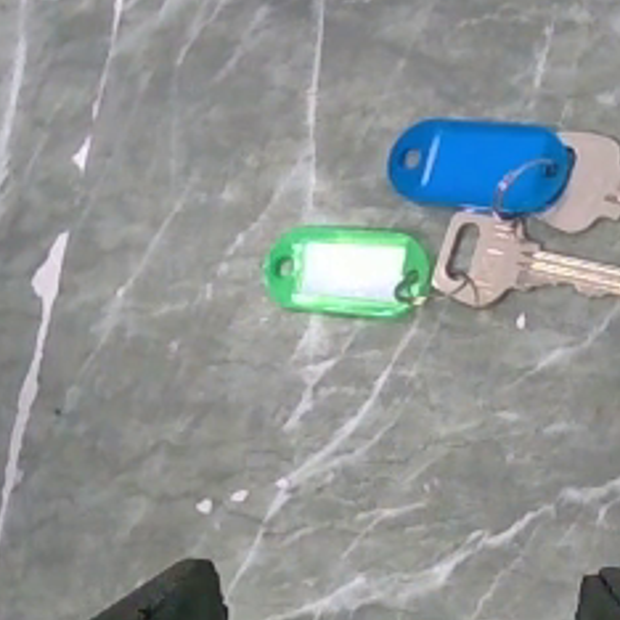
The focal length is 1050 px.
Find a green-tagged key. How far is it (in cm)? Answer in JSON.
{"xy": [321, 268], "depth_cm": 27.2}
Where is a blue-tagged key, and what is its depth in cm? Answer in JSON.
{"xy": [504, 168], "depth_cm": 25.3}
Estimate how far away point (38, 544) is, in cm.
29.8
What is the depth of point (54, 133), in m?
0.317
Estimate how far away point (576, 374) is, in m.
0.245
